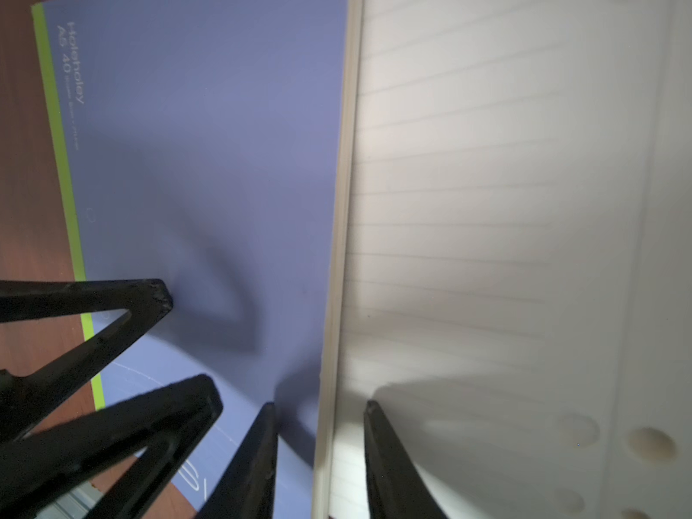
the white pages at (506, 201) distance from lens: 69 mm
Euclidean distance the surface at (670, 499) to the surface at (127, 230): 182 mm
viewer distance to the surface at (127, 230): 119 mm
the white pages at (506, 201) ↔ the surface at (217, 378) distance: 114 mm
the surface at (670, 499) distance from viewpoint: 68 mm
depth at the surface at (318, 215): 83 mm
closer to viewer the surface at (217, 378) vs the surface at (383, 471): The surface at (383, 471)
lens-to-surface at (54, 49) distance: 117 mm
